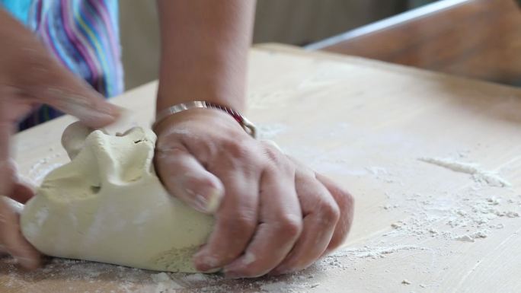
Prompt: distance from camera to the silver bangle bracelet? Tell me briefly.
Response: Roughly 73 centimeters from the viewpoint.

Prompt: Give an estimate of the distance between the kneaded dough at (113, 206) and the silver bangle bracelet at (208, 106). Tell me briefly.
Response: Roughly 12 centimeters in a straight line.

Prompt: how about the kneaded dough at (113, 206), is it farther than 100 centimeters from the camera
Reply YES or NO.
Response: NO.

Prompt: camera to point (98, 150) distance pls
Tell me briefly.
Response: It's roughly 67 centimeters from the lens.

